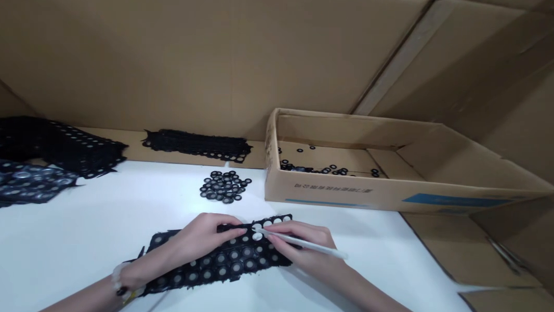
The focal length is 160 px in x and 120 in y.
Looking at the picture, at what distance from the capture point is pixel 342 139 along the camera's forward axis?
57.8 centimetres

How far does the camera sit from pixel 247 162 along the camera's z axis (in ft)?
1.533

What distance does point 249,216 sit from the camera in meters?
0.331

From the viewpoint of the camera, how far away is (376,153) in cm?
60.2

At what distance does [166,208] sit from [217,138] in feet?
1.078

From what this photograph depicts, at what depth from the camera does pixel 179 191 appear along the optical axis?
344 mm

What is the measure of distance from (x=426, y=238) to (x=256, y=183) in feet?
1.281

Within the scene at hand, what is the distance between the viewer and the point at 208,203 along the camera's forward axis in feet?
1.102

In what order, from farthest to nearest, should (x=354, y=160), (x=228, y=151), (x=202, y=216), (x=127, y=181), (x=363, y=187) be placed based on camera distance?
(x=354, y=160) > (x=228, y=151) > (x=127, y=181) > (x=363, y=187) > (x=202, y=216)

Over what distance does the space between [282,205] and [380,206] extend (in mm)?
216

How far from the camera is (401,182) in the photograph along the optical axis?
298 mm

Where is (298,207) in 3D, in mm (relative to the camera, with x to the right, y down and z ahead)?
(47, 157, 372)

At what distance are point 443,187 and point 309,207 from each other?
0.768 ft

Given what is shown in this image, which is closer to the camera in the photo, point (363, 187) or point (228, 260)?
point (228, 260)

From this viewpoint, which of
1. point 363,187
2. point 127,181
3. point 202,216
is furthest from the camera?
point 127,181

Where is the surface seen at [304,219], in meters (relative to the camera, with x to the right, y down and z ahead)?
(0.057, 0.181, 0.347)

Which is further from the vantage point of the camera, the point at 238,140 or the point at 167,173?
the point at 238,140

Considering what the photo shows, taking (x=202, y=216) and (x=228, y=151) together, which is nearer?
(x=202, y=216)

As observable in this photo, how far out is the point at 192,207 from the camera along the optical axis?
1.051 feet

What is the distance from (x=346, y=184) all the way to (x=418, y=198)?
16.2 centimetres

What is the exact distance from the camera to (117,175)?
1.128 ft

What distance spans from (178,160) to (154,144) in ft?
0.388

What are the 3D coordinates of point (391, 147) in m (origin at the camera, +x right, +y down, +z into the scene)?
(0.383, -0.038, 0.613)
